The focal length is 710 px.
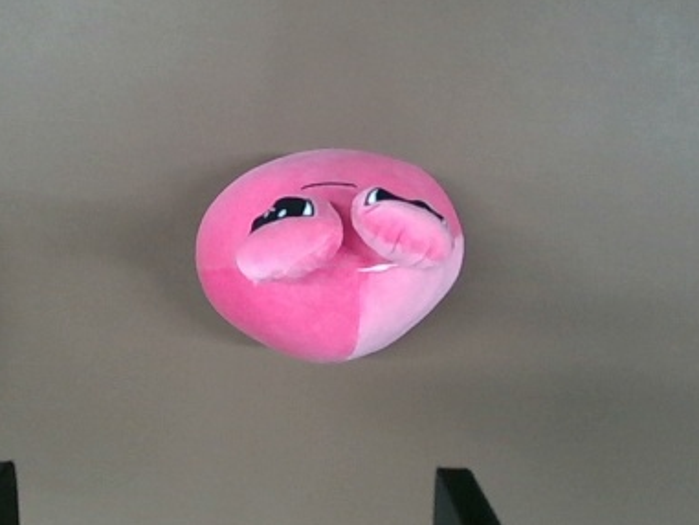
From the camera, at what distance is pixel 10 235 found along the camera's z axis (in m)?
0.552

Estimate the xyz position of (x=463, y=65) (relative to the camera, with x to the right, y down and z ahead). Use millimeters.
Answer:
(87, -153, 552)

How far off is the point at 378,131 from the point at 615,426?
31.9cm

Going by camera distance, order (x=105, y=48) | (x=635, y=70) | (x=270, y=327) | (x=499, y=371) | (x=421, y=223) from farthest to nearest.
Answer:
(x=499, y=371) > (x=635, y=70) > (x=105, y=48) > (x=270, y=327) > (x=421, y=223)

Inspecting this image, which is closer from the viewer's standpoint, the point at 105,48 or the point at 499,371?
the point at 105,48

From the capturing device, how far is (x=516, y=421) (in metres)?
0.617

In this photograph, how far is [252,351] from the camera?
0.588m

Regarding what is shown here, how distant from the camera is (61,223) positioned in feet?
1.814

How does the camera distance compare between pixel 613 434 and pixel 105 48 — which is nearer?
pixel 105 48

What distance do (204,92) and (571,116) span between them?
287mm

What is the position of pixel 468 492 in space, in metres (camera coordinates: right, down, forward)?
(0.022, 0.043, 0.137)

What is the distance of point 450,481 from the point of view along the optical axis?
0.527 ft

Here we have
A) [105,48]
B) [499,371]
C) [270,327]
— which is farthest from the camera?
[499,371]

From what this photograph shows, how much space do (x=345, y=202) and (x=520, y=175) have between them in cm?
21.0

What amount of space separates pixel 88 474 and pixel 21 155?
27.7 cm

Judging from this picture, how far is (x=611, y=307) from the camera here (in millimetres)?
602

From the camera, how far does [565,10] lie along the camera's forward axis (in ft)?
1.800

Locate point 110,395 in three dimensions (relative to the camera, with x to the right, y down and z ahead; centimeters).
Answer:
(-20.1, 11.2, 58.7)

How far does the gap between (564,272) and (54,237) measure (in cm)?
41.4

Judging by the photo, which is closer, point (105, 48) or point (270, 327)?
point (270, 327)

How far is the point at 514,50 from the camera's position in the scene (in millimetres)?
552

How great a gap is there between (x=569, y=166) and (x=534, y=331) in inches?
5.38

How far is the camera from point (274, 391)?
59.7 cm
